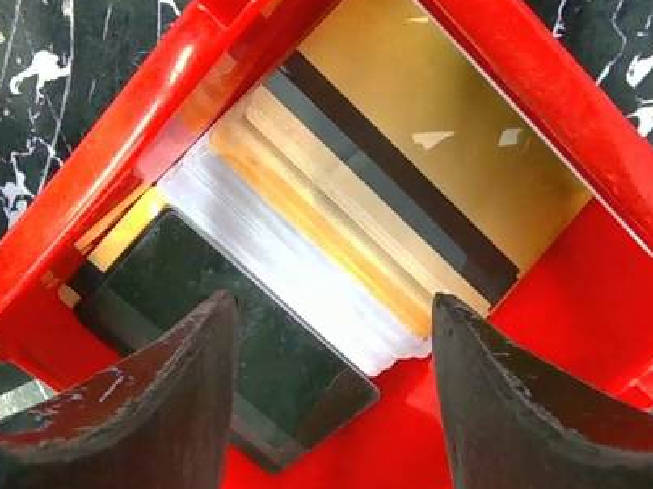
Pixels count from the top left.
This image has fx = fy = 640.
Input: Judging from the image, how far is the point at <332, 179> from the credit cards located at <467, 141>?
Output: 0.037 metres
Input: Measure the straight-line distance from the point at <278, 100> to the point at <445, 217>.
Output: 0.054 metres
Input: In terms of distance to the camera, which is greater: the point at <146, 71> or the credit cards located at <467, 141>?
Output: The credit cards located at <467, 141>
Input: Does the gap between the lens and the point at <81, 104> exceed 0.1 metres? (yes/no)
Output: Yes
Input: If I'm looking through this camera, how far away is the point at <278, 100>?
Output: 0.163 metres
